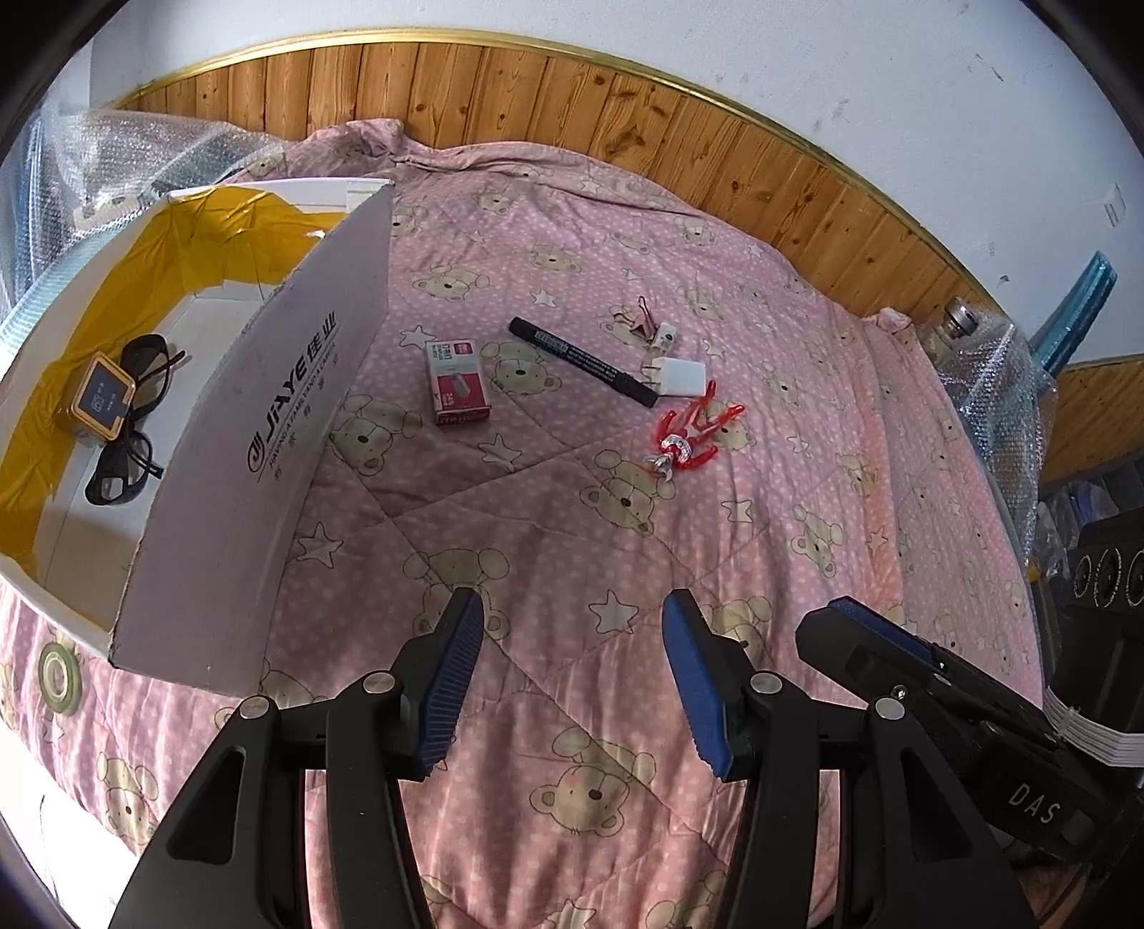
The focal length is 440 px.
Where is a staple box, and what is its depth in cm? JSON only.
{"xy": [458, 383], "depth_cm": 28.6}
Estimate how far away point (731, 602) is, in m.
0.27
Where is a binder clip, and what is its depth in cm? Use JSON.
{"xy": [644, 319], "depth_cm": 40.7}
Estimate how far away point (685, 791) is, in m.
0.19
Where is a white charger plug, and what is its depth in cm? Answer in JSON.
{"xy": [680, 377], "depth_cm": 34.5}
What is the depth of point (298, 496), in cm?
21.6
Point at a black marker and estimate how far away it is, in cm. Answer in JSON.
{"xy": [583, 361], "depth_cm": 34.0}
